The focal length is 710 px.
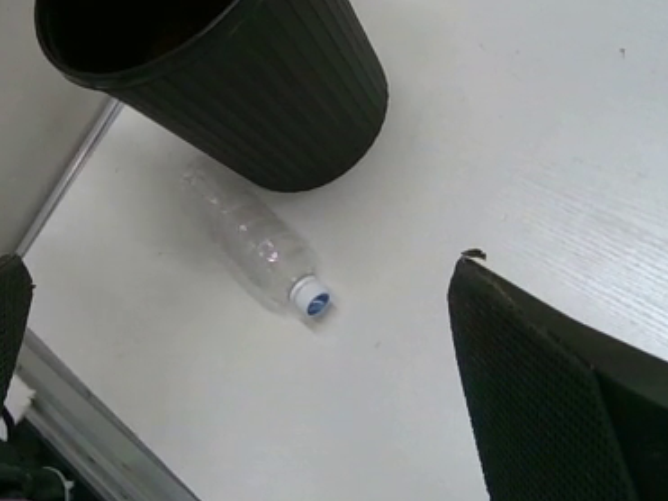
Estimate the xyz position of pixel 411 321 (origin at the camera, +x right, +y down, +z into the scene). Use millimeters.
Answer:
(65, 60, 619)

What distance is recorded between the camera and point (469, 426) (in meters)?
0.573

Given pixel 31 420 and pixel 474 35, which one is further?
pixel 31 420

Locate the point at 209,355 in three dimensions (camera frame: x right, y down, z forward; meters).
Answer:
(-0.121, 0.102, 0.688)

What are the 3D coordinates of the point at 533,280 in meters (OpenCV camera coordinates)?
(0.160, 0.023, 0.589)

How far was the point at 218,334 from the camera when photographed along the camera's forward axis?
0.693 metres

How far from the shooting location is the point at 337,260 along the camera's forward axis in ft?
2.187

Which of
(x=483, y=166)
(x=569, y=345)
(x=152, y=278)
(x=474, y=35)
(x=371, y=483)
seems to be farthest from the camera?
(x=152, y=278)

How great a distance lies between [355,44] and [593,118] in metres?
0.211

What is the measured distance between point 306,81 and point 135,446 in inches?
15.46

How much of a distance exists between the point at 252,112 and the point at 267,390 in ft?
0.841

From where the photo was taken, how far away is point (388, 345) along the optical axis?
0.621 m

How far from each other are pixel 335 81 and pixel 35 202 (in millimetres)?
523

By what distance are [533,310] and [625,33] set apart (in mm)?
592

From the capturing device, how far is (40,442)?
0.739 m

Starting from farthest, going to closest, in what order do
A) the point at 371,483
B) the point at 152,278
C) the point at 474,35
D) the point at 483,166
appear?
the point at 152,278 → the point at 474,35 → the point at 483,166 → the point at 371,483

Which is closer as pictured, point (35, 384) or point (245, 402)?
point (245, 402)

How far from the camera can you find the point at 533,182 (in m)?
0.615

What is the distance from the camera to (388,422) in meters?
0.599

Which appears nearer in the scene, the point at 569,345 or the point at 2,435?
the point at 569,345

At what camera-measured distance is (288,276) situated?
2.194ft

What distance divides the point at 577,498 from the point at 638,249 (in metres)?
0.515

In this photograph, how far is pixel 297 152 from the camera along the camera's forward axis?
62.9cm
